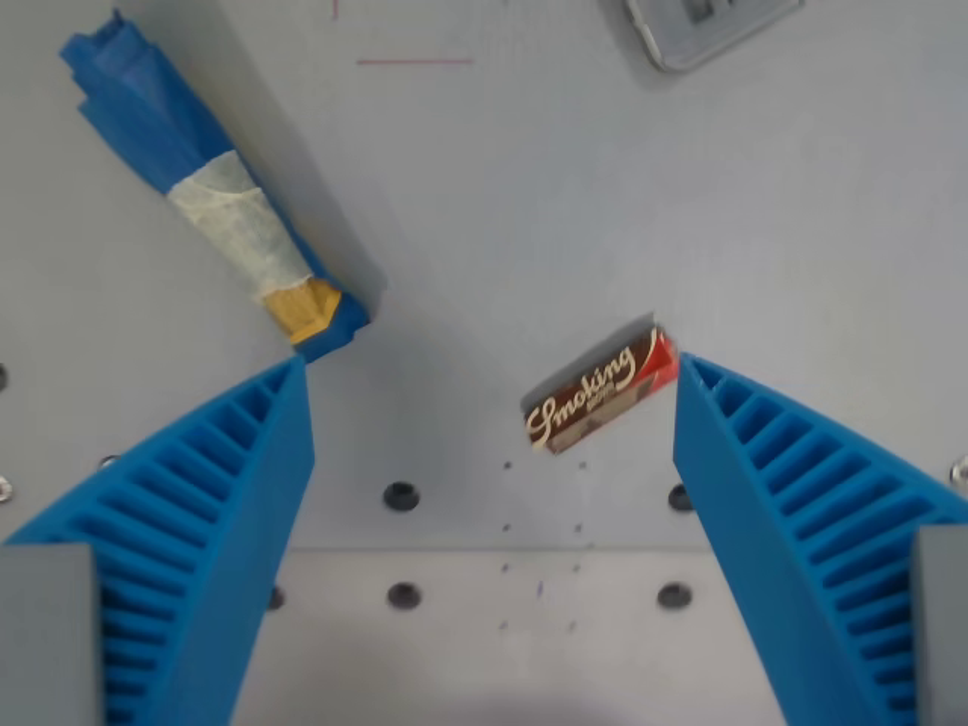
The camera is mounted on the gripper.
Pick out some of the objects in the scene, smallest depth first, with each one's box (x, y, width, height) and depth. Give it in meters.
1. blue plastic package: [60, 14, 309, 347], 0.335 m
2. brown rolling paper pack: [525, 325, 154, 129], 0.400 m

